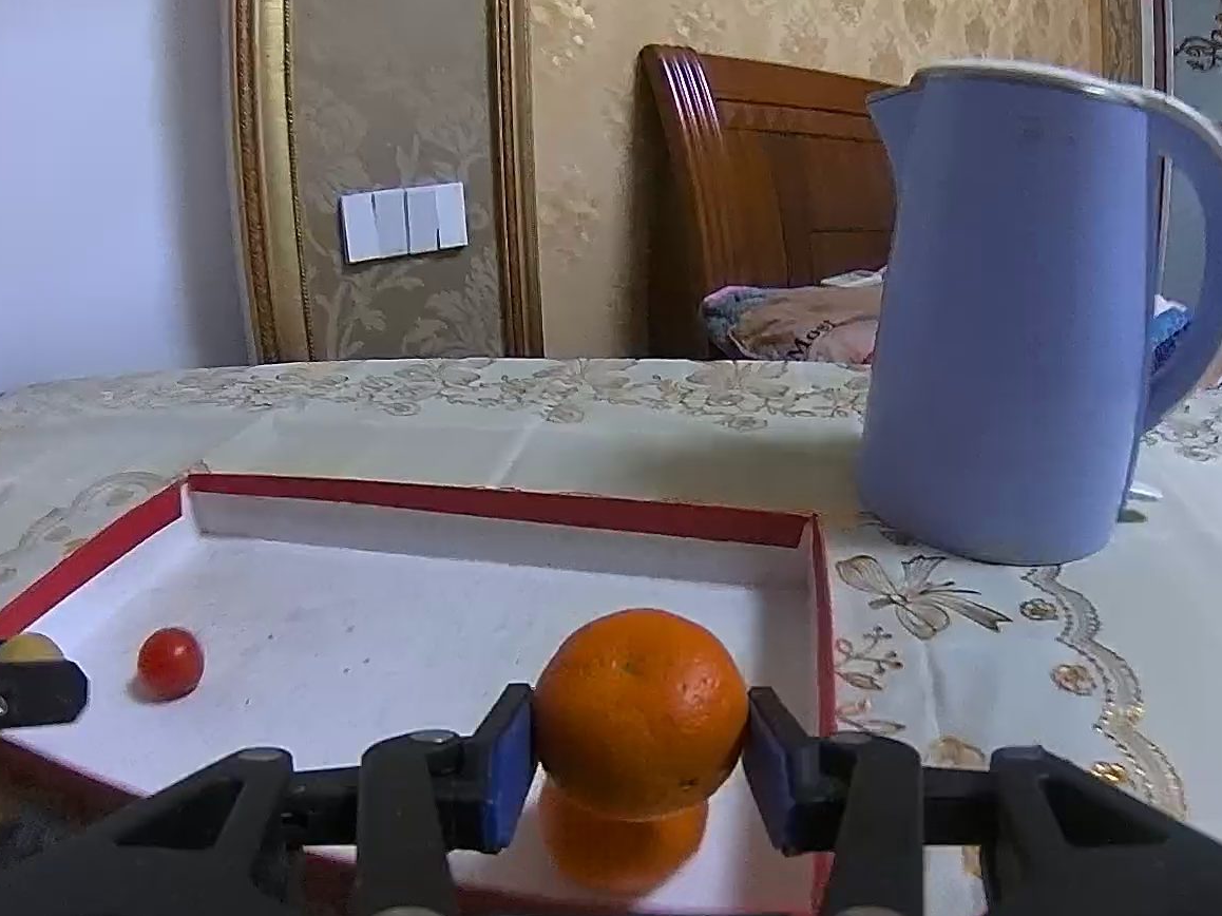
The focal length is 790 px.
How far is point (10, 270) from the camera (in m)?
0.72
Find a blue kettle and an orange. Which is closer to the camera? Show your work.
Blue kettle: pixel (1015, 396), depth ≈ 32.3 cm
Orange: pixel (640, 706), depth ≈ 12.3 cm
Depths: 12.3 < 32.3
Closer: orange
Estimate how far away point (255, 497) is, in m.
0.36
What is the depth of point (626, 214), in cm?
120.7
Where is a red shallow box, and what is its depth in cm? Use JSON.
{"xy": [352, 615], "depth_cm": 31.0}
